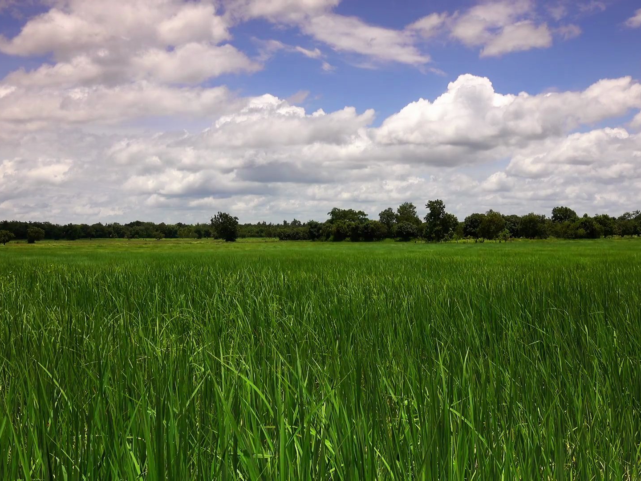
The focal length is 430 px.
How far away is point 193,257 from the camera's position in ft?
61.7

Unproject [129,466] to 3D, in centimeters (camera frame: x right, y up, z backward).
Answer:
(-66, -78, -145)

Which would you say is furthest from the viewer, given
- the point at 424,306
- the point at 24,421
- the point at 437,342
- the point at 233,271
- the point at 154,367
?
the point at 233,271

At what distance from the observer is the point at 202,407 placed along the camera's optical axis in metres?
2.11

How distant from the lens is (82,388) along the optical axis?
2.36 m

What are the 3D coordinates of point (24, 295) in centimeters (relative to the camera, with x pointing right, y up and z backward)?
(-437, -82, -617)

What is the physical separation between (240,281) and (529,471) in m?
5.78

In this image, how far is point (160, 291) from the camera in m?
6.20

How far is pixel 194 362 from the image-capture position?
2.83m

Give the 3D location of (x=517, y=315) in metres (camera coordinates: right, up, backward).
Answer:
(2.09, -0.80, -4.59)

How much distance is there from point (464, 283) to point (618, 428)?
4.80 metres

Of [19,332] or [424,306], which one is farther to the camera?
[424,306]

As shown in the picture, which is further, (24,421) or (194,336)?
(194,336)

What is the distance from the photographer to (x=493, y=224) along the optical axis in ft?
257

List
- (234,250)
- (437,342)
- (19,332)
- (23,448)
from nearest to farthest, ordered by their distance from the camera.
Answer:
1. (23,448)
2. (437,342)
3. (19,332)
4. (234,250)

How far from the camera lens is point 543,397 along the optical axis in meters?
2.55

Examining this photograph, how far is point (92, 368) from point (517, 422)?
8.19 ft

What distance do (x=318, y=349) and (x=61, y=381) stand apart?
170 cm

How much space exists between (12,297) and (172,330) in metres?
3.34

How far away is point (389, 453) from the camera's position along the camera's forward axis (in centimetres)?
165

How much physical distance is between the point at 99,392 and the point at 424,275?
23.9 ft

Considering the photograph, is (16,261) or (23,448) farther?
(16,261)

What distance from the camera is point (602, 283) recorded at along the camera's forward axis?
6.99 metres
